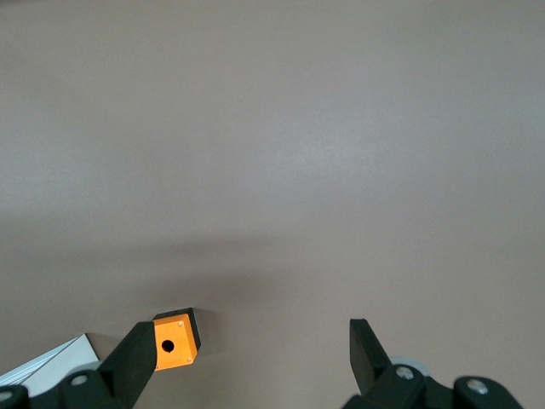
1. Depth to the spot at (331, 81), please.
Roughly 58.9 centimetres.
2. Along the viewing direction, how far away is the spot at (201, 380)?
The depth is 62.8 centimetres.
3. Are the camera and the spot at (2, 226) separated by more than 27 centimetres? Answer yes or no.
Yes.
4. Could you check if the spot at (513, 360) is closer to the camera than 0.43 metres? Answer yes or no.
No.
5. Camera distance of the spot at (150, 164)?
60.3 centimetres or so.
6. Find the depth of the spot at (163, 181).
60.5 centimetres.
